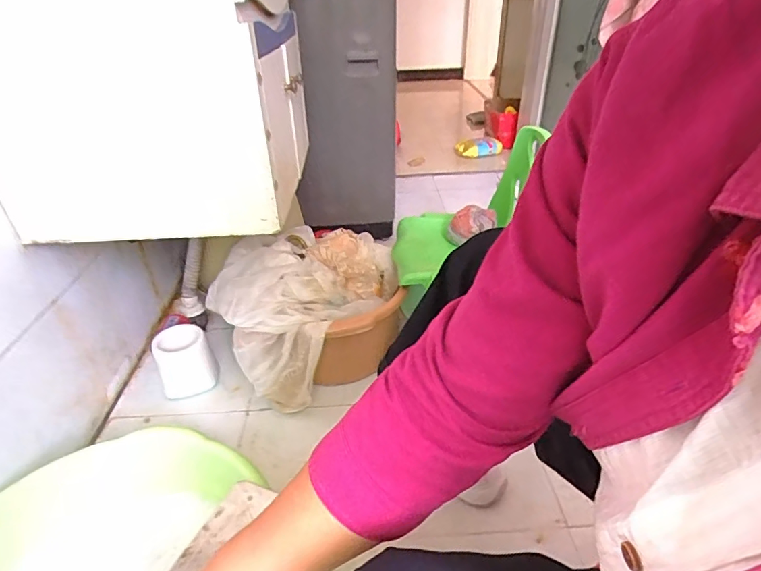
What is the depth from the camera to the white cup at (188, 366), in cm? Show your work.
Edges: (173, 325), (194, 396)
Physical size across the view ≈ 16.8 cm
Size in pixels = √((194 − 173)² + (396 − 325)²) = 74 px
Focal length ≈ 460 px
Distance = focal length × physical size ÷ size in pixels = 460 × 16.8 ÷ 74 = 104.4 cm
